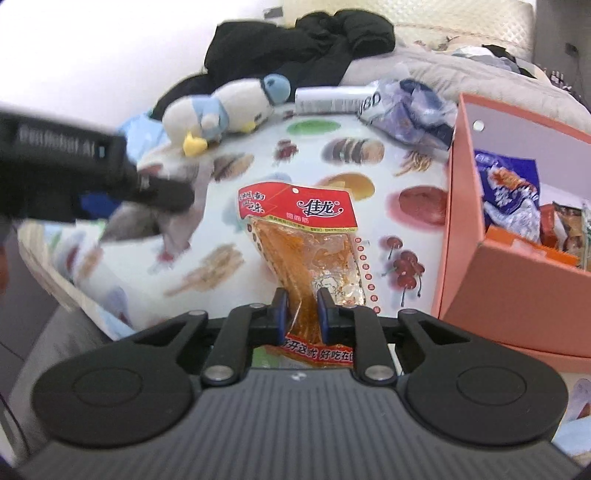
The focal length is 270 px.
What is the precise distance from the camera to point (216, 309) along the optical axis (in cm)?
24.3

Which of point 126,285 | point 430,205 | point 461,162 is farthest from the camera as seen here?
point 430,205

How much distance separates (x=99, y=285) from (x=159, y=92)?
1506 millimetres

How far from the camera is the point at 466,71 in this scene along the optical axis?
23.08 inches

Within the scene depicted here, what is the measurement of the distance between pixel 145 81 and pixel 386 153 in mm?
1481

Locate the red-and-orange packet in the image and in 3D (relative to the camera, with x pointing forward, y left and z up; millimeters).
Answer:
[306,244], at (161, -4, -9)

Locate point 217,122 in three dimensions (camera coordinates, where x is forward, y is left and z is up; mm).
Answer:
(458, 150, 195)

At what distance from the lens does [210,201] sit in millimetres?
378

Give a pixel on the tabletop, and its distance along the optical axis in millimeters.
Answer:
[259, 155], 463 millimeters

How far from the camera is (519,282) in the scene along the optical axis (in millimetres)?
111

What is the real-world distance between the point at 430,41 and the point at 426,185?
1.689 metres

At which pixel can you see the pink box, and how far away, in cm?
[509, 287], 11.7 cm

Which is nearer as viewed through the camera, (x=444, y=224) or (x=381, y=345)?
(x=381, y=345)

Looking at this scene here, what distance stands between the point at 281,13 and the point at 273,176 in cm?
199.4

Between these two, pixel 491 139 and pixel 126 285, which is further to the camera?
pixel 491 139

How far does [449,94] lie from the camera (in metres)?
0.562

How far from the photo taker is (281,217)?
169mm

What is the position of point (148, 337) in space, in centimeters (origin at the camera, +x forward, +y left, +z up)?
(6.9, 4.6, -3.3)

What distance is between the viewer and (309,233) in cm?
16.4

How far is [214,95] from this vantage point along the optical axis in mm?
486
